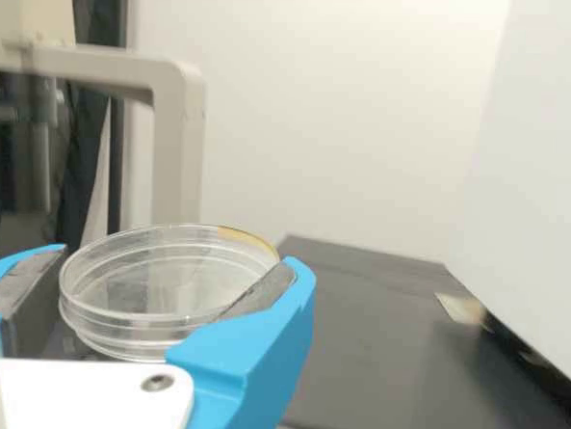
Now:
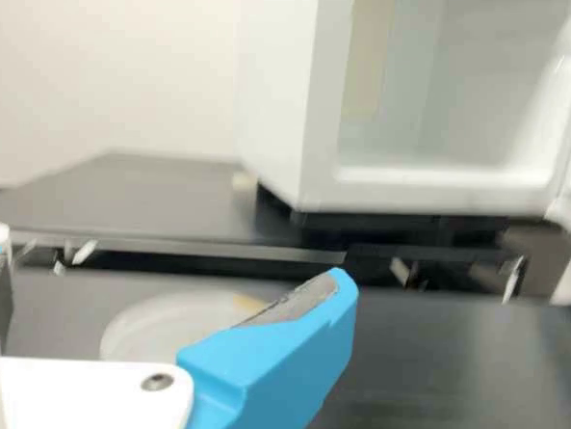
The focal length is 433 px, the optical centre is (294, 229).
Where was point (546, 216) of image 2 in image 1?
out of view
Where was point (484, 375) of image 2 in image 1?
out of view
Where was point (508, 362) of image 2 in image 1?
out of view
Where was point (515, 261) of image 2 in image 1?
out of view
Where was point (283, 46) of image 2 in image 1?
out of view
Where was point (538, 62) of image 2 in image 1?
out of view
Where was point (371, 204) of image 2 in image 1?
out of view
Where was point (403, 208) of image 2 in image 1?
out of view
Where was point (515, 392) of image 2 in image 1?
out of view
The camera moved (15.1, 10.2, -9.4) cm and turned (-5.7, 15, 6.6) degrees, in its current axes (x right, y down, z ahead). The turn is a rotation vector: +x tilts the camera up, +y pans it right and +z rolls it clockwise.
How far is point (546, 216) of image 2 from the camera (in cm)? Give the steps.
Same point in image 1: out of view, so can't triangulate
Estimated depth: about 47.5 cm
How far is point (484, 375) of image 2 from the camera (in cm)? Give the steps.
Same point in image 1: out of view, so can't triangulate
Estimated depth: about 24.0 cm
